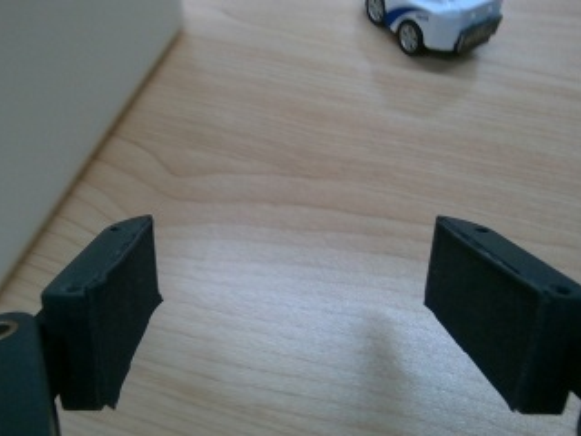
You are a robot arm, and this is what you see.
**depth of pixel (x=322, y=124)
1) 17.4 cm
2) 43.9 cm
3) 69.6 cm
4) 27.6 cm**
1

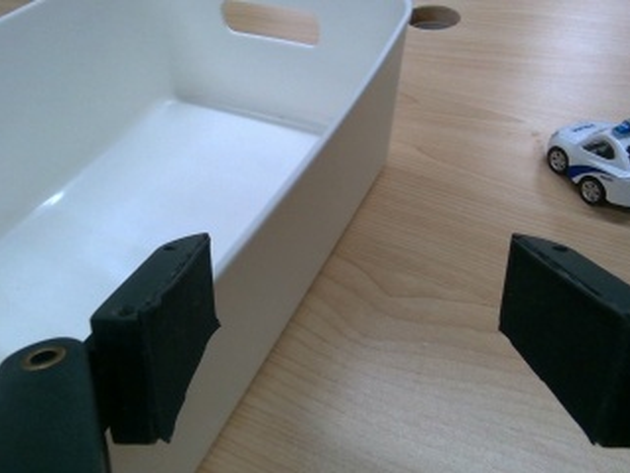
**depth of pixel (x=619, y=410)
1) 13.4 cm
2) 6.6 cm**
2

